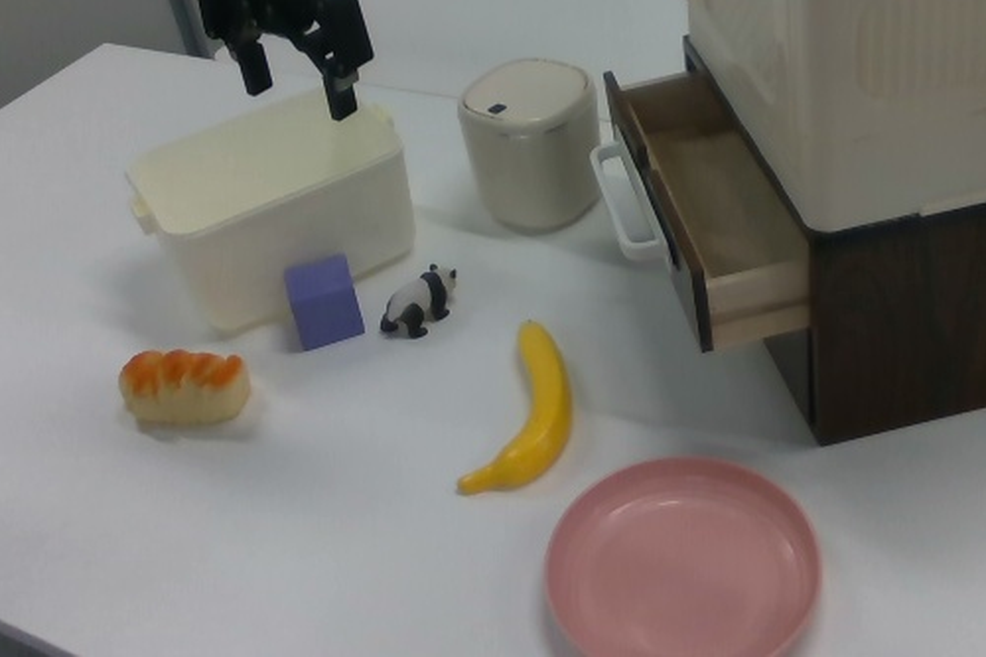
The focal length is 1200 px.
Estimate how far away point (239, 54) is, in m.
0.913
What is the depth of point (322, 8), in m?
0.822
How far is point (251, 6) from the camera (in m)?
0.860
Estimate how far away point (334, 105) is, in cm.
87.1
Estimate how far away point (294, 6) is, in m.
0.840
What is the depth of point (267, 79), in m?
0.936
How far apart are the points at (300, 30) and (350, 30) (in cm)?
3.9
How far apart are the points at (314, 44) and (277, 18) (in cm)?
3.1
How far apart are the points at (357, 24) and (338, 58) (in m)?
0.027
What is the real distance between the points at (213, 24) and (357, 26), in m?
0.137
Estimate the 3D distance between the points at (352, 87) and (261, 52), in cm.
10.0
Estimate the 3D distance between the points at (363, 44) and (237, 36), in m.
0.109
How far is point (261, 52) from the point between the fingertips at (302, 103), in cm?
5.5
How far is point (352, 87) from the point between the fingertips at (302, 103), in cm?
6.0
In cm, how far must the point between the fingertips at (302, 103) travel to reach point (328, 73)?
6.8
